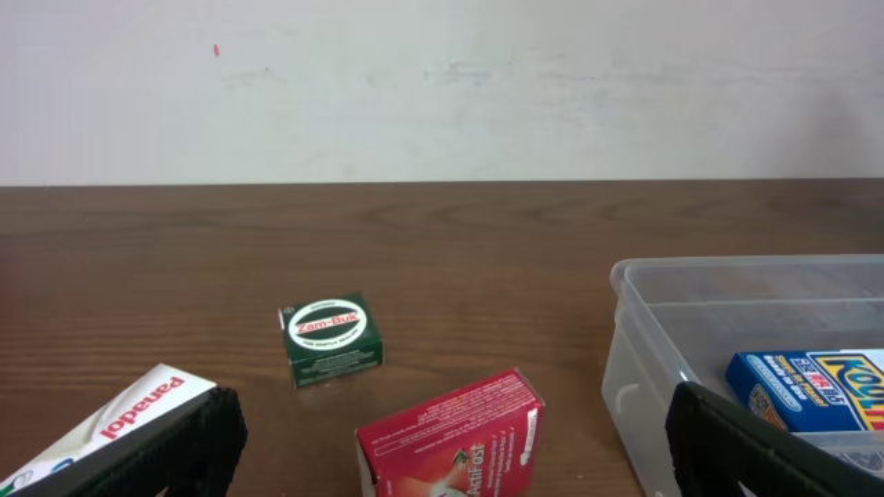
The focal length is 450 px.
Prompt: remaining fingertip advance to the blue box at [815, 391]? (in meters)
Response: 0.137 m.

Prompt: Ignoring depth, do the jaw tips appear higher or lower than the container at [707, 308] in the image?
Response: Lower.

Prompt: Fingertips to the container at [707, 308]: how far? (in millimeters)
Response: 256 mm.

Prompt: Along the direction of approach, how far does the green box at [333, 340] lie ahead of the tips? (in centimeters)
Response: 18.2 cm.

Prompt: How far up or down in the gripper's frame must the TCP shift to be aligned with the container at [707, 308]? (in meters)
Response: 0.088 m down.

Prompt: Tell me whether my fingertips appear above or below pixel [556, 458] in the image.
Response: Above.

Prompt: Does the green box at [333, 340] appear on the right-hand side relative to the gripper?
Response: No.

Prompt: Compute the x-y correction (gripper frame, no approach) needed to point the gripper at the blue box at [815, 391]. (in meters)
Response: 0.228 m right, 0.127 m down.

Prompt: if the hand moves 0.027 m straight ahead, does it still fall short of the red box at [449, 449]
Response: Yes.

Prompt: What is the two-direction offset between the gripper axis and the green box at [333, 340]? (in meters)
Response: 0.078 m left, 0.123 m down.

